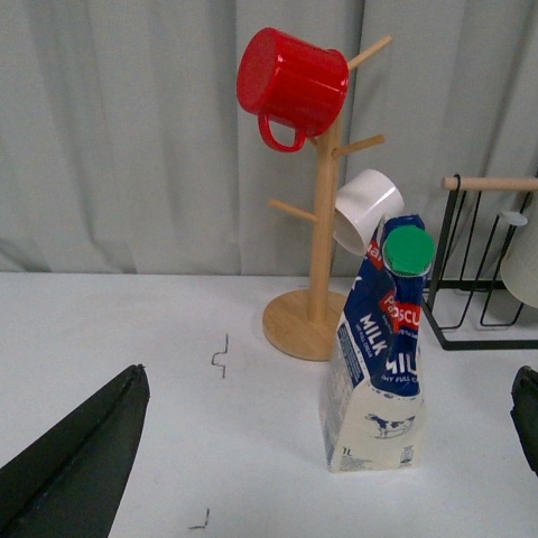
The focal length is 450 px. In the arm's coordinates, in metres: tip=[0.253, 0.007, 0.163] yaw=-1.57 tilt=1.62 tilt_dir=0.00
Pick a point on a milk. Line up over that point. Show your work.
Milk: at (380, 350)
Going straight down, the gripper lands: below the picture
Offset right in the picture ≈ 0.067 m
Offset up in the picture ≈ 0.176 m
Picture right, in the arm's axes = (cos(yaw), sin(yaw)) = (cos(-1.57), sin(-1.57)) = (0.001, -1.000)
Picture up, in the arm's axes = (-sin(yaw), cos(yaw)) = (1.000, 0.001)
Move = offset right * picture right + offset up * picture up = 0.067 * (0.001, -1.000) + 0.176 * (1.000, 0.001) = (0.176, -0.067) m
Target = tip + move = (0.253, 0.007) + (0.176, -0.067) = (0.429, -0.060) m
Distance to move = sqrt(0.176^2 + (-0.067)^2) = 0.188 m
Lined up before moving (within 0.02 m)? 0.188 >= 0.02, so no
